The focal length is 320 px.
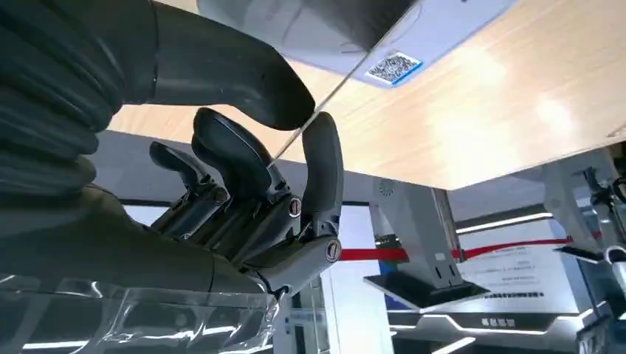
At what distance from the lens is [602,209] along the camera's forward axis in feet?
5.73

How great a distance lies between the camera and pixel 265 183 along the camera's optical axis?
13.6 cm

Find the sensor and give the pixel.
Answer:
[443,29]

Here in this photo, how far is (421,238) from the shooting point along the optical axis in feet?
4.52

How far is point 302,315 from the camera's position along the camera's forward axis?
2.90 meters

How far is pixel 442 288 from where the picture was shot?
4.092 feet

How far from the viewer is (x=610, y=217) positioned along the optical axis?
5.597 feet

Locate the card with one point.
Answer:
[346, 69]

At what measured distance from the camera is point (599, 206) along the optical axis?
5.782ft

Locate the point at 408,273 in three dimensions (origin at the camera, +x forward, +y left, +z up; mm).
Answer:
(1354, -404, -400)

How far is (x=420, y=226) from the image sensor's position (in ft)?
4.65
